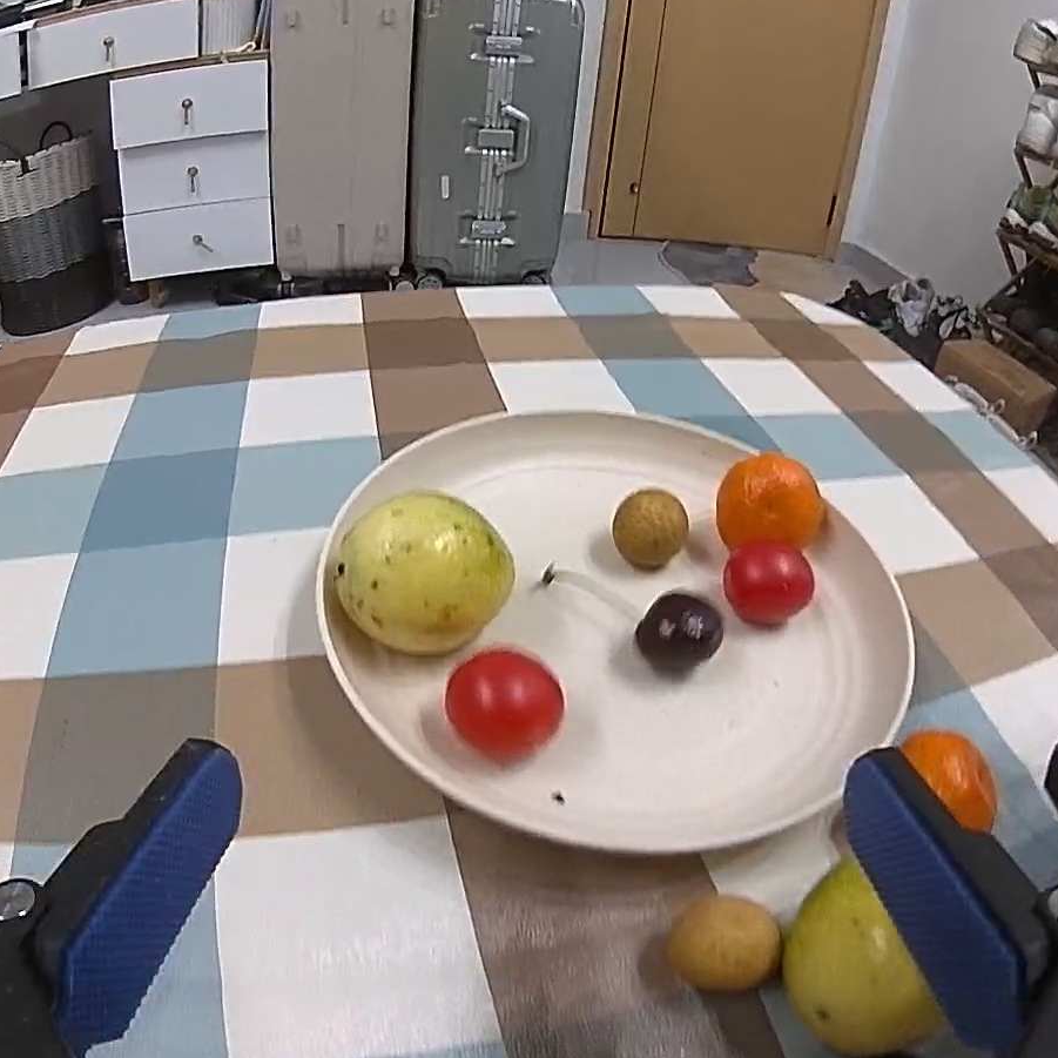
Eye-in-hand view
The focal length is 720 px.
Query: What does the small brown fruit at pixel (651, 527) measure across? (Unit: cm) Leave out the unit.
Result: 3.0
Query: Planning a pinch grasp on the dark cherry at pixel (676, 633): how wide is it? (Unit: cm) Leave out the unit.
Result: 2.8
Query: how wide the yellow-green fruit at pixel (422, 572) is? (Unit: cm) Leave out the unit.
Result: 5.3
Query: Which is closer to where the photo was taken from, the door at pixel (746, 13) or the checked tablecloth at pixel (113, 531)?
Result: checked tablecloth
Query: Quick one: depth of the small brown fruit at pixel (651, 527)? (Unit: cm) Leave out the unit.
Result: 25.9
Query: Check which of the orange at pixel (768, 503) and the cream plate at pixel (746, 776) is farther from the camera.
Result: orange
